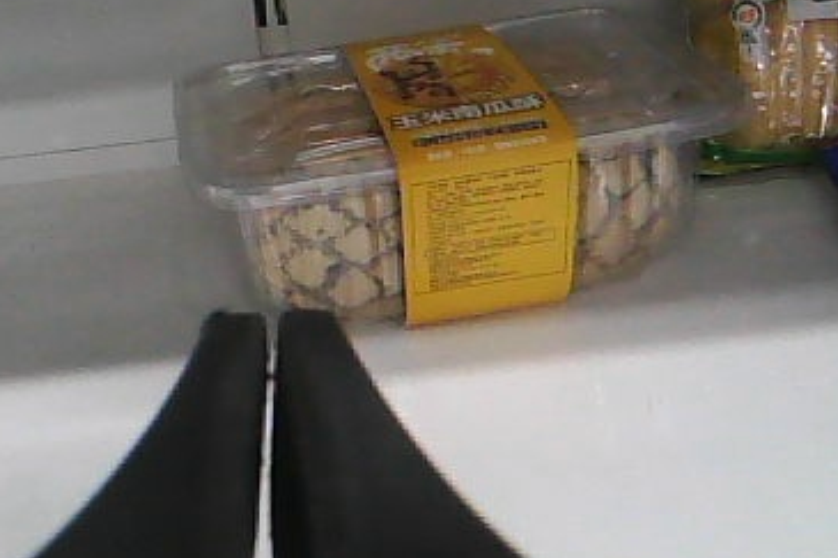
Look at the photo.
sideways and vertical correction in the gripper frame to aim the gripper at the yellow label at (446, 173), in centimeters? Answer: The gripper should go 7.1 centimeters to the right and 11.6 centimeters down.
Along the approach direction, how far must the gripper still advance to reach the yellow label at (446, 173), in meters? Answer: Approximately 0.314 meters.
